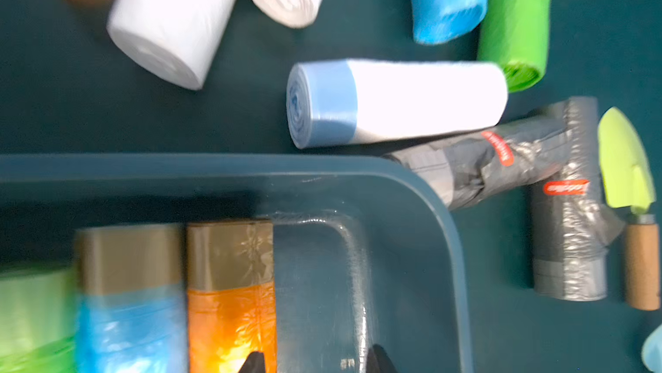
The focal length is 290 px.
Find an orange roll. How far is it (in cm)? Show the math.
Pixel: (231, 305)
Opposite edges: (188, 327), (276, 324)
Span in the image = sqrt((276 - 188)^2 + (327 - 324)^2) = 88 px
Physical span ≈ 3.9 cm
Distance from the camera = focal length * physical span / span in the image = 290 * 3.9 / 88 = 12.9 cm
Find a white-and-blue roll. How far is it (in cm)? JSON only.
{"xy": [353, 101], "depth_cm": 15.9}
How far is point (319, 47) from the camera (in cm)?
19.6
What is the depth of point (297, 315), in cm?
18.5
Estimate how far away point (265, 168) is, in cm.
11.1
